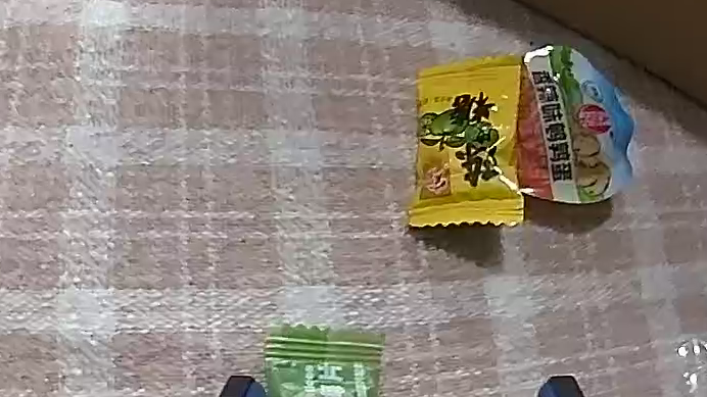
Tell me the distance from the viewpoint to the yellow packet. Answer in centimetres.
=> about 15.5 centimeters
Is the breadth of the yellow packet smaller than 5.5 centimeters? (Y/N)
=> Y
